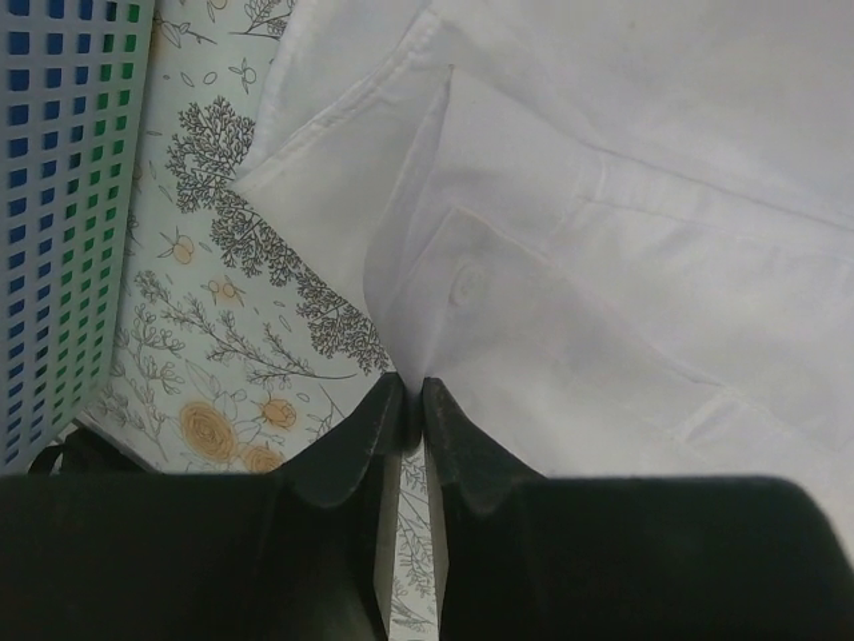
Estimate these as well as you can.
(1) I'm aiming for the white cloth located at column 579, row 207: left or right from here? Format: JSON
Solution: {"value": "right"}
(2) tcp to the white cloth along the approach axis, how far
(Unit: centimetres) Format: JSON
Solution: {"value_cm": 7.0}
